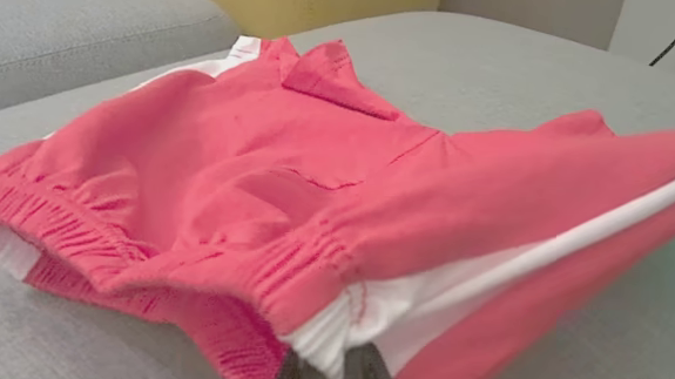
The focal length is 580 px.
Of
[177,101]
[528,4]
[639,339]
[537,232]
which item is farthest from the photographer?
[528,4]

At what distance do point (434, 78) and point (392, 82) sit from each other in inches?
1.43

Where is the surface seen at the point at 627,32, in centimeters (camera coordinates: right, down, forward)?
(49.6, -26.5, 104.9)

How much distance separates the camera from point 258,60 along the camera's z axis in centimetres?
40.2

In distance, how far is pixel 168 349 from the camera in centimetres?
20.0

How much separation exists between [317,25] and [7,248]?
0.634 m

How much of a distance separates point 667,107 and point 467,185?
1.329 feet

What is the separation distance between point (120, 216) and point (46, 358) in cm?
5.9

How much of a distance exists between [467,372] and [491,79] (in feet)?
1.244

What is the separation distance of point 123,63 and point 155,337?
51.4cm

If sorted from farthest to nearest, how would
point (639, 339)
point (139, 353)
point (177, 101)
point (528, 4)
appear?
point (528, 4) → point (177, 101) → point (639, 339) → point (139, 353)

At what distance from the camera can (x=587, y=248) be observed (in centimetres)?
14.3

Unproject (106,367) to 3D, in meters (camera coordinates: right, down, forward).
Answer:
(-0.080, 0.061, 0.190)

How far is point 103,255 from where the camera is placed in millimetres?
165

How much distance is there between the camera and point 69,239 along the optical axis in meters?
0.171

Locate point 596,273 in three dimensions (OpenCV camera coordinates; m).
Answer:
(0.066, 0.021, 0.145)

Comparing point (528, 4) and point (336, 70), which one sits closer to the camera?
point (336, 70)

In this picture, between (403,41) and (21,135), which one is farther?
(403,41)

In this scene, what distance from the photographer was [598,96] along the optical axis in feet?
1.524

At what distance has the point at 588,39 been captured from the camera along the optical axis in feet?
3.231

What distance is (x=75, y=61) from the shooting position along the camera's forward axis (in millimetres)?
621

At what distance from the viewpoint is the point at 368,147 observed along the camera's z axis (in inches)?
12.22

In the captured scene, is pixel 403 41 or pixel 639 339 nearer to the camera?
pixel 639 339
